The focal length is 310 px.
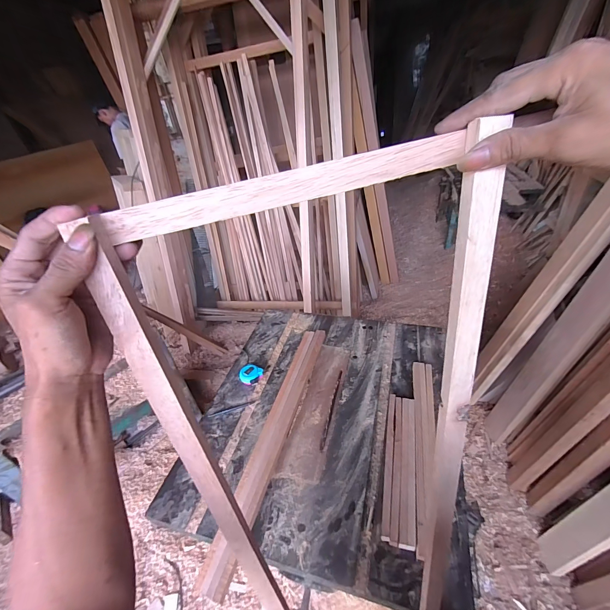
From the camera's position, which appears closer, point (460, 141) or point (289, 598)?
point (460, 141)

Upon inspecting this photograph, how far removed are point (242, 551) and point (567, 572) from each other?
4.529 ft

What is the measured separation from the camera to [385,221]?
219.4 cm

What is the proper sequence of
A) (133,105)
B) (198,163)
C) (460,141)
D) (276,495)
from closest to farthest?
(460,141), (276,495), (133,105), (198,163)

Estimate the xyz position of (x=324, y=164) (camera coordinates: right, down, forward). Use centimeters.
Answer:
(1.5, -10.6, 23.8)

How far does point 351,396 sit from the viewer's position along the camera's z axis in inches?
36.95

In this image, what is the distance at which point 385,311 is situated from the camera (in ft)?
7.213

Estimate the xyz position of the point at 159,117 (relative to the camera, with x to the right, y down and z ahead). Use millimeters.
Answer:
(-816, -1052, 1764)

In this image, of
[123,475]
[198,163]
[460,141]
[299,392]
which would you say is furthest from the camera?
[198,163]

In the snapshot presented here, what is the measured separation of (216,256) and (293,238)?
1.893 ft

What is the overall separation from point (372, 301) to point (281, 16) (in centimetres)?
167.5

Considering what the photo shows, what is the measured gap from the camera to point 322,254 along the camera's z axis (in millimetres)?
1996

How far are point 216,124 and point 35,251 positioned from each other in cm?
194.1

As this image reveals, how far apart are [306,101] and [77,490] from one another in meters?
1.641

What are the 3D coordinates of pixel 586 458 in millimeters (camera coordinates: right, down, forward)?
(945, 514, 1055)

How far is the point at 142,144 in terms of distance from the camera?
1612 millimetres

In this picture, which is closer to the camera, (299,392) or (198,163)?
(299,392)

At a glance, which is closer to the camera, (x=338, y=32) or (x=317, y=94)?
(x=338, y=32)

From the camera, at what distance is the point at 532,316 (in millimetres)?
1295

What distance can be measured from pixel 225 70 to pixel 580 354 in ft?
6.783

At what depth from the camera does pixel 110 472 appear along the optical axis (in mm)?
269

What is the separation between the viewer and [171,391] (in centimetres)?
28.0

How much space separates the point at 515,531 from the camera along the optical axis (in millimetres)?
1221
